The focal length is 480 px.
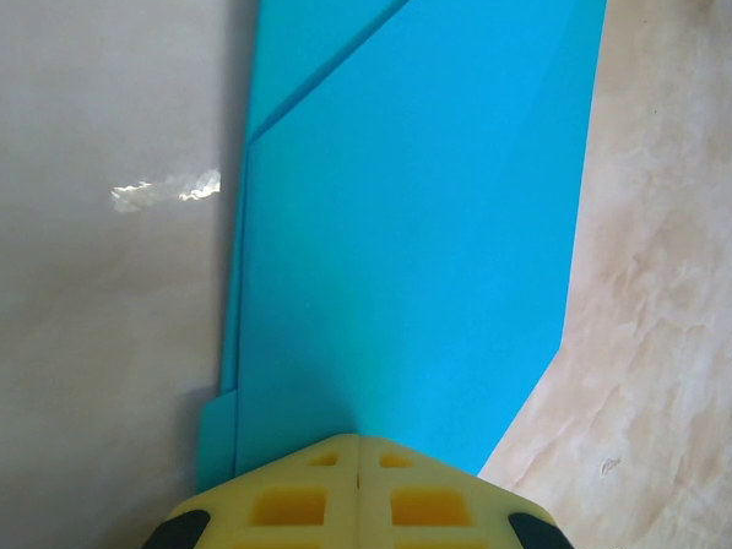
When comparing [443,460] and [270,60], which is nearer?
[270,60]

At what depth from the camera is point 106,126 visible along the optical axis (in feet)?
0.197

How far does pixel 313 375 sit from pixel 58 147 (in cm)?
5.1

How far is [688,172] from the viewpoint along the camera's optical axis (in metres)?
0.168

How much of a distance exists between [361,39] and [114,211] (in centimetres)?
4.7

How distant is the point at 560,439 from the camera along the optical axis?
0.145 m

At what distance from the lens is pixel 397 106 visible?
0.284ft

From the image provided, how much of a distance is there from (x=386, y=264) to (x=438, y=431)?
42mm

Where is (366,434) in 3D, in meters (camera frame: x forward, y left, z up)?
(0.094, 0.000, -0.031)

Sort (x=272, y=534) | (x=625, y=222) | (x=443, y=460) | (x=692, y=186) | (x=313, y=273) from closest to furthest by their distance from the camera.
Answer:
(x=272, y=534) < (x=313, y=273) < (x=443, y=460) < (x=625, y=222) < (x=692, y=186)

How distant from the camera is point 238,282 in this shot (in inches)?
2.91

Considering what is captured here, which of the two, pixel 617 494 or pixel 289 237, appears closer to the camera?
pixel 289 237

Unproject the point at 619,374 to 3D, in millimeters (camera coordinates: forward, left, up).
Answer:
(162, -85, -34)

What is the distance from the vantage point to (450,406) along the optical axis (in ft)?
0.355

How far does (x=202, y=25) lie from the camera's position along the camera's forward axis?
0.214 feet

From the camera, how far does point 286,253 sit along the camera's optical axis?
0.077m

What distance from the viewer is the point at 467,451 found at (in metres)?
0.115

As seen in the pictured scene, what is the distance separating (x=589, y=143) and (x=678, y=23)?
0.184ft

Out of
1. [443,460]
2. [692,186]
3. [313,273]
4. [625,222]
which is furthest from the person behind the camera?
[692,186]

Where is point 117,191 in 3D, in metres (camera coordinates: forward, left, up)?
(0.062, 0.033, 0.011)

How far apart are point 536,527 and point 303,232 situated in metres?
0.053

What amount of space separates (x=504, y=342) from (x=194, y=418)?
2.93 inches

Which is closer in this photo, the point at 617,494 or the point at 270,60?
the point at 270,60
